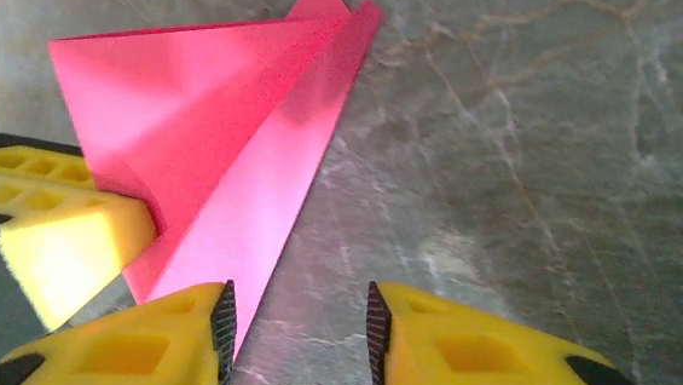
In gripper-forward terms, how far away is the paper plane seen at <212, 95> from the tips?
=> 44 mm
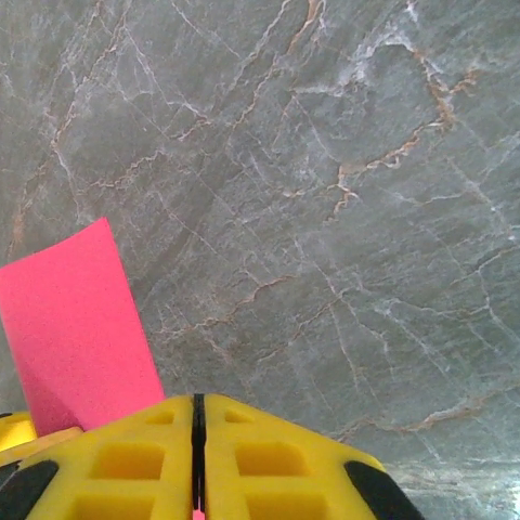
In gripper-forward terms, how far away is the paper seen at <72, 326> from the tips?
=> 111 mm
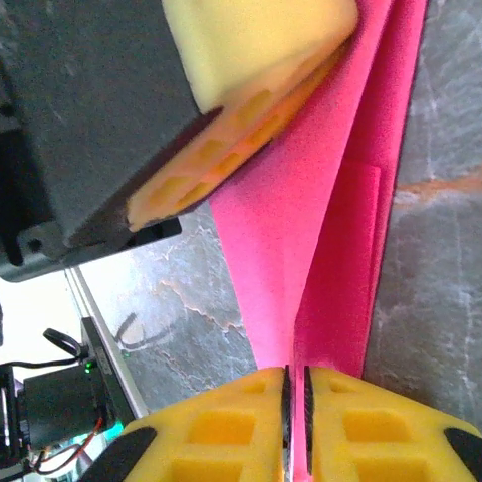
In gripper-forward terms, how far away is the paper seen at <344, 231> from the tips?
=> 13 mm
